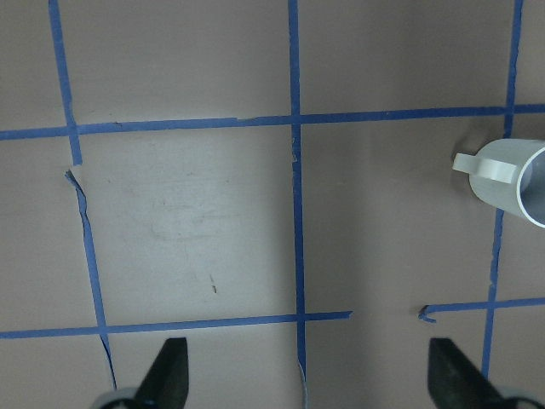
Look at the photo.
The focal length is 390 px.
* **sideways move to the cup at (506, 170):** 20.6 centimeters to the right
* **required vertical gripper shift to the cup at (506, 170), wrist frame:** 6.8 centimeters up
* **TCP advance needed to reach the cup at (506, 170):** 21.7 centimeters
